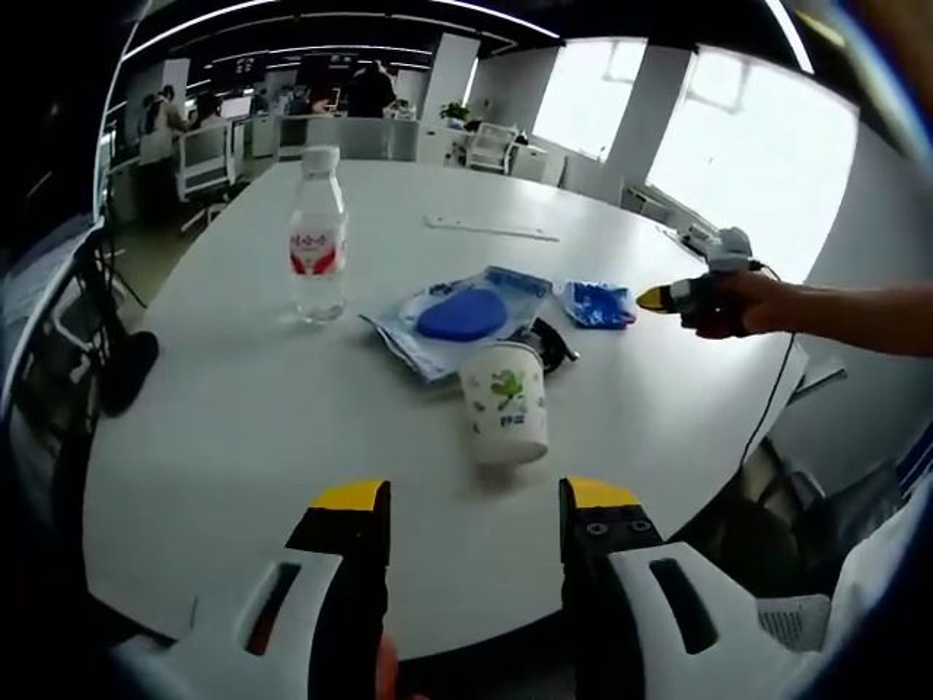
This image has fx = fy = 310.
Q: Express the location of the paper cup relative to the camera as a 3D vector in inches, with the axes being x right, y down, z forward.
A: (0.8, 1.5, 8.1)
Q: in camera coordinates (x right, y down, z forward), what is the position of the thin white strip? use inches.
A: (1.0, -9.3, 22.7)
